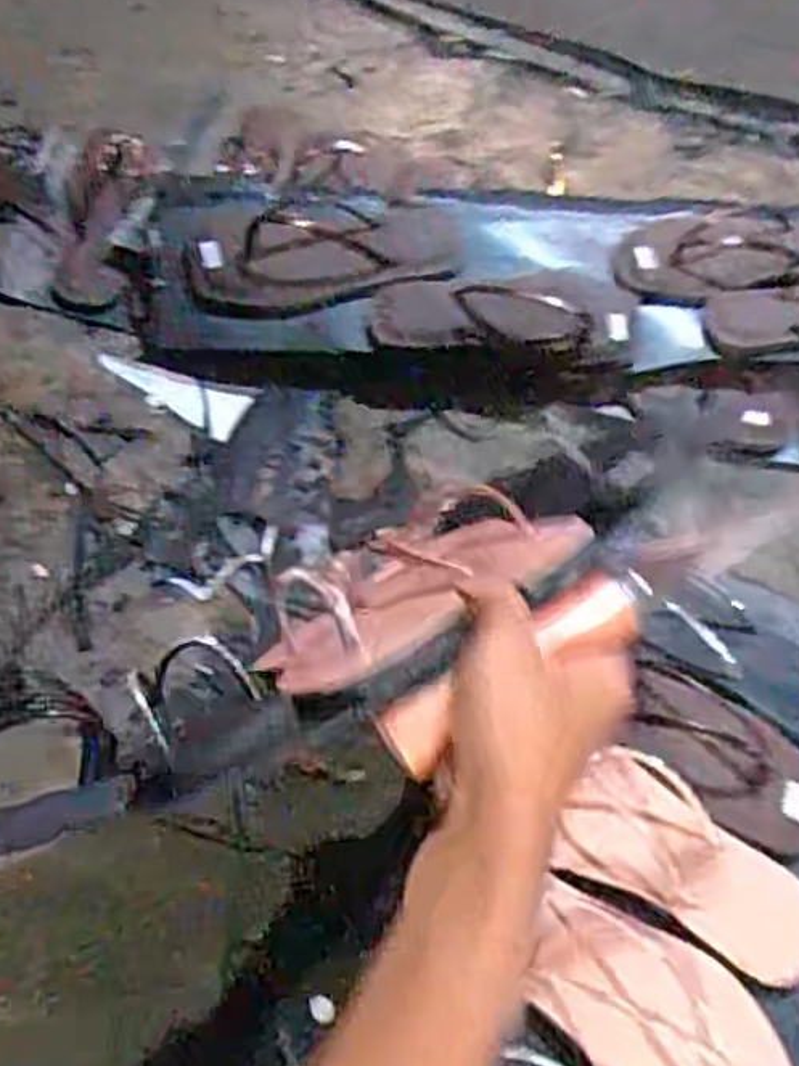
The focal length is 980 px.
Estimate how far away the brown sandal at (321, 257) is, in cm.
88.6
